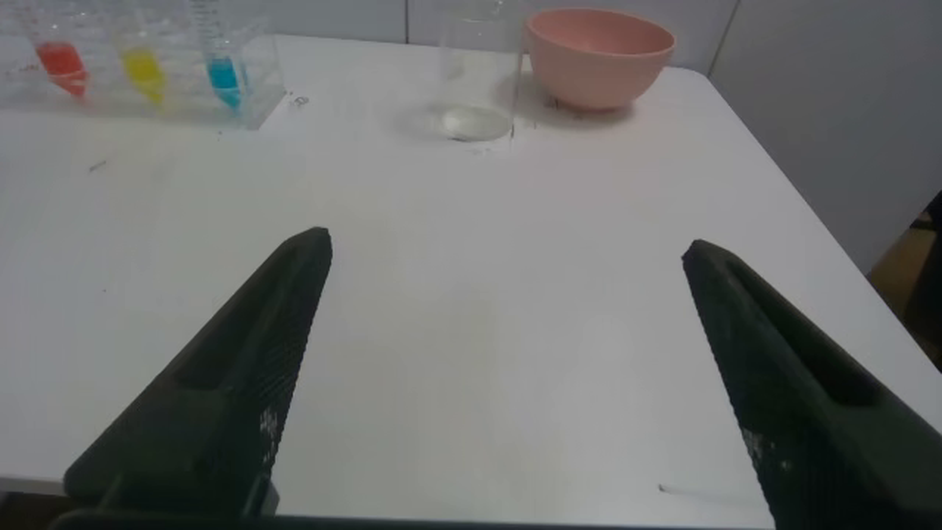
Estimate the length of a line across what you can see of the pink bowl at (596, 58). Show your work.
True size ≈ 12.7 cm
Opposite edges: (532, 59), (668, 59)
Apparent size = 668 - 532 = 136 px
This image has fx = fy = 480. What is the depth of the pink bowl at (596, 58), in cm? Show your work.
Depth = focal length * true size / apparent size = 480 * 12.7 / 136 = 44.8 cm
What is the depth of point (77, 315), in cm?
27.0
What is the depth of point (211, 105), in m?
0.444
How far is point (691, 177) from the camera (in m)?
0.422
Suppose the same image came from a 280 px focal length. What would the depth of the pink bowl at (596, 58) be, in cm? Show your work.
Depth = focal length * true size / apparent size = 280 * 12.7 / 136 = 26.1 cm
